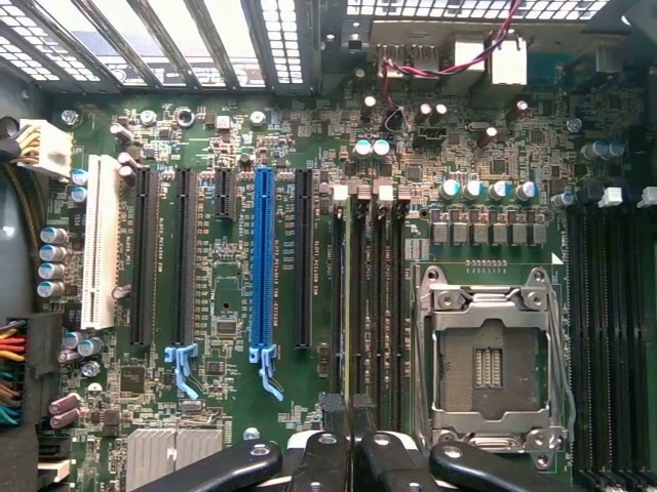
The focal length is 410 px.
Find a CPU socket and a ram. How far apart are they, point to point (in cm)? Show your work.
CPU socket: pixel (488, 359), depth ≈ 20.7 cm
Ram: pixel (348, 297), depth ≈ 20.7 cm
Difference in the image plane ≈ 7.9 cm
Depth difference = 20.7 - 20.7 = 0.0 cm
Distance = √(difference in the image plane² + depth difference²) = √(7.9² + 0.0²) = 7.9 cm
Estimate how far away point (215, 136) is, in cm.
21.5
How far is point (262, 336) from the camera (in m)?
0.20
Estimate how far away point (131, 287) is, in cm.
20.0
